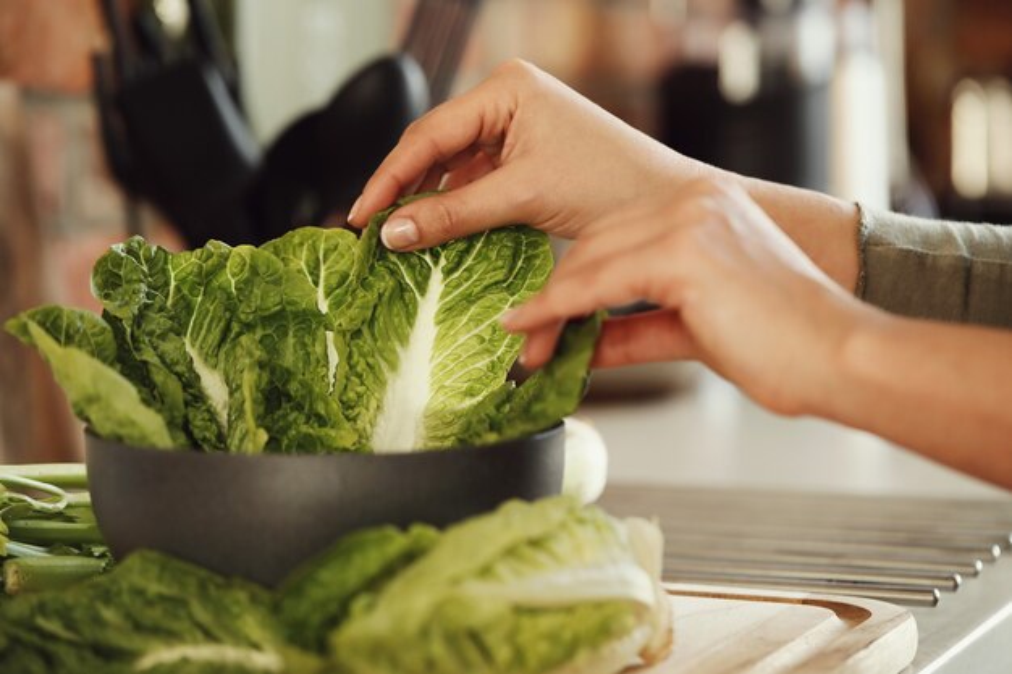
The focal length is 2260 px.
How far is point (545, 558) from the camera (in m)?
0.886
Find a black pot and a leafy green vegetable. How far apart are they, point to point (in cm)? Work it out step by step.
Black pot: pixel (299, 498), depth ≈ 92.2 cm
Leafy green vegetable: pixel (438, 335), depth ≈ 103.4 cm
Offset across the image ≈ 8.6 cm
Depth offset = 103.4 - 92.2 = 11.2 cm
Total distance = √(offset across the image² + depth offset²) = √(8.6² + 11.2²) = 14.1 cm
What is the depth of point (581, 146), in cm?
118.4
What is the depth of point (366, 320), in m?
1.026
